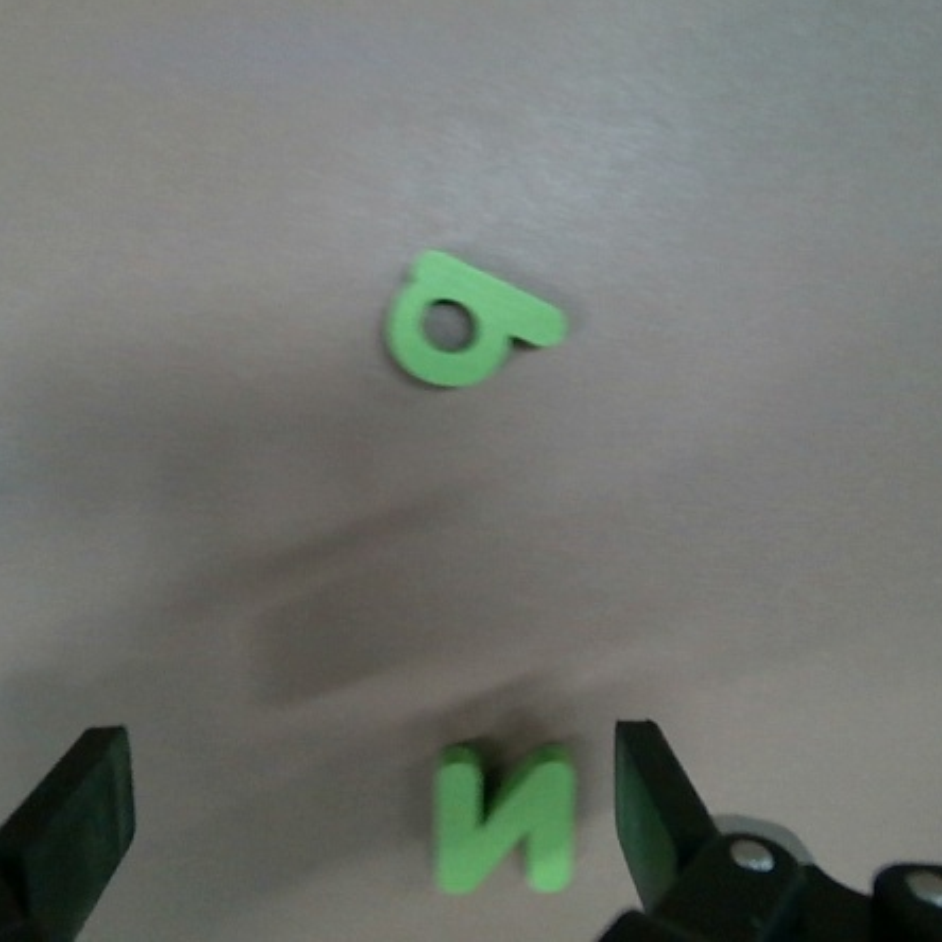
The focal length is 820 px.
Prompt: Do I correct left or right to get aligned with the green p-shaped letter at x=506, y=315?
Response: I'd say right.

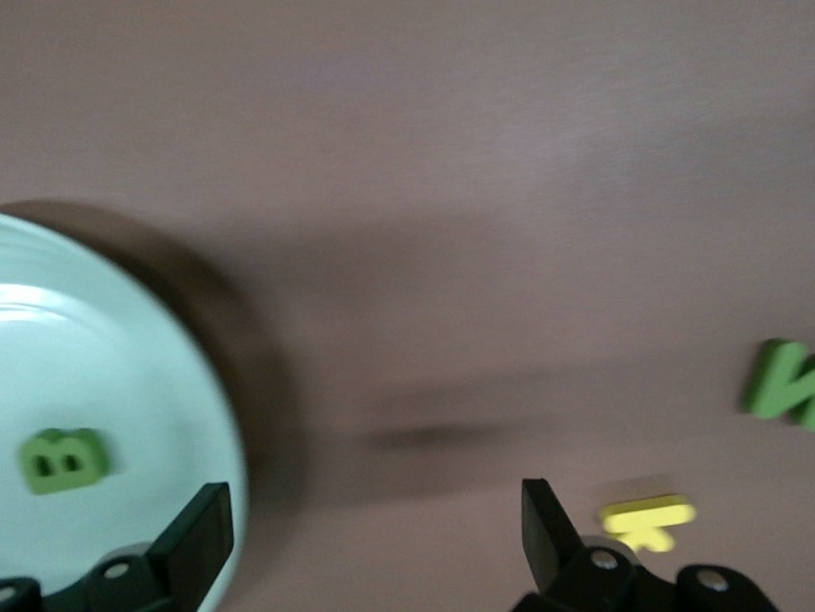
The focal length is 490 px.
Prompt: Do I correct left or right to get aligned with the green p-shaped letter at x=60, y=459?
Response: I'd say left.

